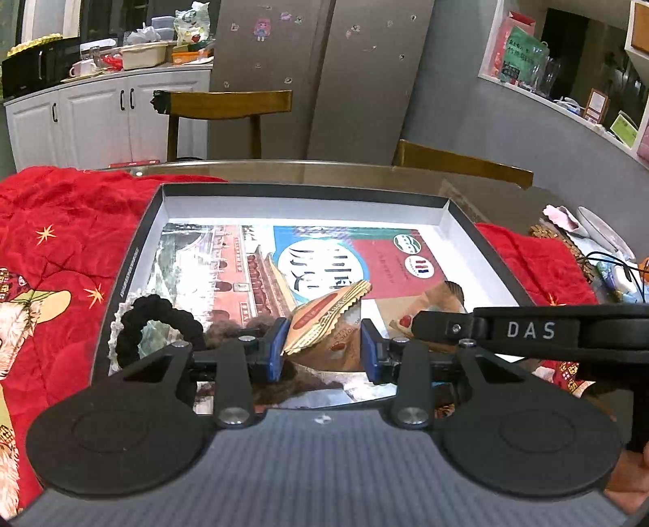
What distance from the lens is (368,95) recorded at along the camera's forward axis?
4.152ft

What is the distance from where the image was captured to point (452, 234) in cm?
33.2

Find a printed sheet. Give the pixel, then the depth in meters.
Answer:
[336, 259], 0.274 meters

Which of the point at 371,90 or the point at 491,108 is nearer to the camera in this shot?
the point at 491,108

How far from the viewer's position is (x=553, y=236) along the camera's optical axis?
469 millimetres

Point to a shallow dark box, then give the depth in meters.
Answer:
(134, 251), 0.198 meters

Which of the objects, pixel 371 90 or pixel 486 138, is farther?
pixel 371 90

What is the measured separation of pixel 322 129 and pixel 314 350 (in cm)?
133.6

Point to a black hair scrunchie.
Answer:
(157,324)

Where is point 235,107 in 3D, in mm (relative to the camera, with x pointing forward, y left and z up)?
(868, 287, 475)

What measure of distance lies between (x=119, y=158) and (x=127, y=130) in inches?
7.10

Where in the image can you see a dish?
(600, 234)

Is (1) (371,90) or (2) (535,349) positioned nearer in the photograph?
(2) (535,349)

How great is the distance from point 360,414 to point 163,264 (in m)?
0.222

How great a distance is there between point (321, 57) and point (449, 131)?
0.653m

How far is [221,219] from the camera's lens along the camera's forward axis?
0.284 m

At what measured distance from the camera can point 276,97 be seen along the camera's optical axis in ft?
2.841

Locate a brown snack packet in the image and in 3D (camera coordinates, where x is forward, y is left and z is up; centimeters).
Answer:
[324,320], at (13.9, 0.0, -3.0)

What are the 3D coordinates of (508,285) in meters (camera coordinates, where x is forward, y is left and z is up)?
(0.251, -0.176, -0.029)

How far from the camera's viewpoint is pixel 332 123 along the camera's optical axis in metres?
1.307

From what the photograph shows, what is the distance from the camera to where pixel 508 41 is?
30.69 inches

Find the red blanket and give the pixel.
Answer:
(61,243)

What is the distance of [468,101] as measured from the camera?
107.5 centimetres
